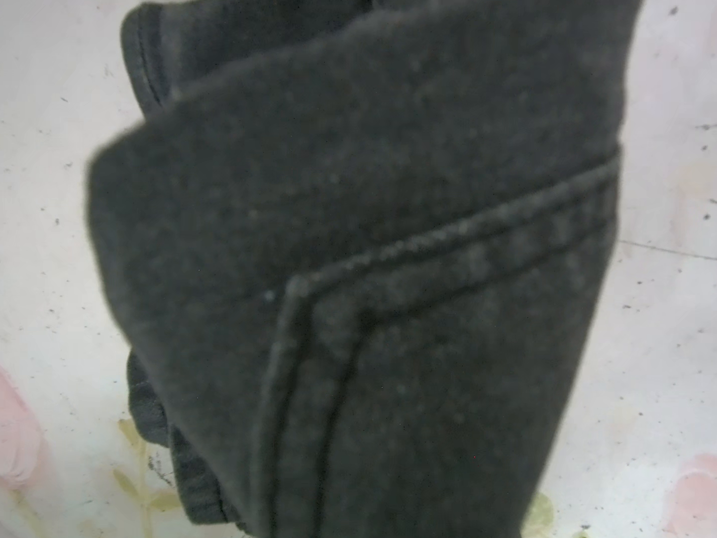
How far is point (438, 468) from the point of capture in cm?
7.6

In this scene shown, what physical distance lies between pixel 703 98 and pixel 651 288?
6.5 cm

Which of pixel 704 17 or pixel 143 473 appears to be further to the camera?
pixel 143 473

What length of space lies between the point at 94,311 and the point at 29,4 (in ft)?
0.434

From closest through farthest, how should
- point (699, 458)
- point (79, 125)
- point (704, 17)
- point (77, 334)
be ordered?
point (704, 17)
point (699, 458)
point (79, 125)
point (77, 334)

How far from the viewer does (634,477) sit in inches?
5.74

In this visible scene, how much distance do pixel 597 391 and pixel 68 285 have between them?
0.272 meters

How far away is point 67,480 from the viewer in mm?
256

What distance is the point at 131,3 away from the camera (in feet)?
0.491

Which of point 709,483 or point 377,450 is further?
point 709,483

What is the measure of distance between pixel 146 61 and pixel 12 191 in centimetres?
11.5

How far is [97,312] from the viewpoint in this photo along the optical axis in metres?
0.202

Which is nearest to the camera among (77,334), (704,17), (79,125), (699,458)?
(704,17)

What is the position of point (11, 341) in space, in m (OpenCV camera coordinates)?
(-0.202, 0.040, 0.226)

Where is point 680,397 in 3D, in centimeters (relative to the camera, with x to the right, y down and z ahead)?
(14.0, 5.2, 13.0)

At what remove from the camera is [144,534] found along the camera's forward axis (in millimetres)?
253

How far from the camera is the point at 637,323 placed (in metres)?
0.127

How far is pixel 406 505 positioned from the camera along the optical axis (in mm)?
69

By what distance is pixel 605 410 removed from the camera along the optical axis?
0.140 m

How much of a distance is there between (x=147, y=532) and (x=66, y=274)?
0.175 m

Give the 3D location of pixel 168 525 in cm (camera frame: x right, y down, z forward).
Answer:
(-12.5, 16.1, 24.3)

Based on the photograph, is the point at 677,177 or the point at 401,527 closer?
the point at 401,527
